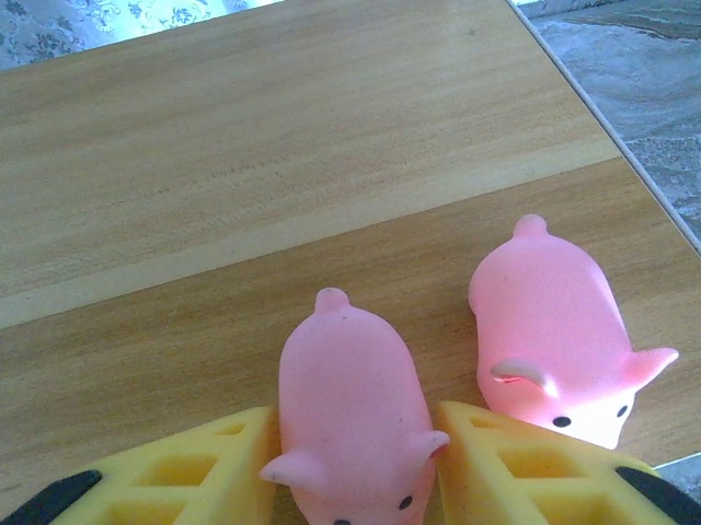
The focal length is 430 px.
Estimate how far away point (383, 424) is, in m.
0.073
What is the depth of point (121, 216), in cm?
13.4
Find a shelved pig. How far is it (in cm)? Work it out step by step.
Position in the image: (345, 405)
Endpoints: (279, 399), (431, 424)
Apparent span = √((431 - 279)² + (424 - 399)²) = 154 px
Real span ≈ 2.9 cm
Depth = focal length × real span / apparent span = 430 × 2.9 / 154 = 8.1 cm
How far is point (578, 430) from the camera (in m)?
0.078
